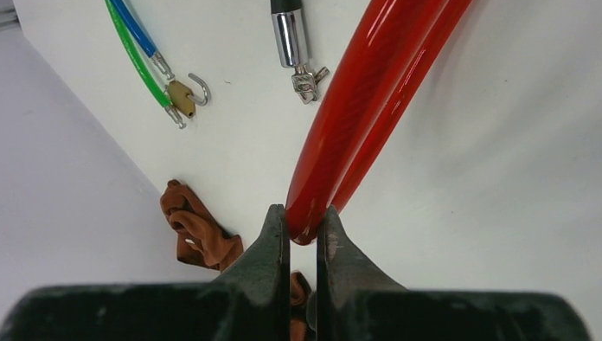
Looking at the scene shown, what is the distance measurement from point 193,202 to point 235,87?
10.47 inches

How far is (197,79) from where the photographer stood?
40.5cm

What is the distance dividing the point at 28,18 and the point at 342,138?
0.822 metres

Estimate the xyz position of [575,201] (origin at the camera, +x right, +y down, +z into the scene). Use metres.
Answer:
(0.159, 0.018, 0.210)

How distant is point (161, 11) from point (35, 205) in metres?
0.462

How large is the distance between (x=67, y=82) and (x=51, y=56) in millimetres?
53

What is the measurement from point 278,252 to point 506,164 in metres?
0.189

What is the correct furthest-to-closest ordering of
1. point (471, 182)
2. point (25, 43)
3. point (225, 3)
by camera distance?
point (25, 43) → point (225, 3) → point (471, 182)

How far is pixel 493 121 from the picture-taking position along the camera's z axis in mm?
218

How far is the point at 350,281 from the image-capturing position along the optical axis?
75 mm

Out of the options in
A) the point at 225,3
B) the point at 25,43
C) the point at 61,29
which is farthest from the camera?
the point at 25,43

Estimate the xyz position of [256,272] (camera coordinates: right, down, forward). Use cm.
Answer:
(-1.0, 2.2, 8.2)

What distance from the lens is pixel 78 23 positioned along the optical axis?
1.784 feet

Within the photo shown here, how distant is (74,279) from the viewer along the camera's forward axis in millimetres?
630

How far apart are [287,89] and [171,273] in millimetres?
484

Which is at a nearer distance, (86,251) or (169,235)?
(86,251)

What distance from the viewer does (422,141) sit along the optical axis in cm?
25.8

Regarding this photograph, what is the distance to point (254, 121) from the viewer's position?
379mm

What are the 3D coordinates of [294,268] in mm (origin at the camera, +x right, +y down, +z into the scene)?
(-1, 22, 85)

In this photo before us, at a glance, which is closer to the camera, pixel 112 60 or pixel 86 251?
pixel 112 60

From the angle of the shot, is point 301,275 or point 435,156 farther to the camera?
point 435,156

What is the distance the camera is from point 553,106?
0.192 metres

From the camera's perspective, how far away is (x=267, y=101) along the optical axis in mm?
350
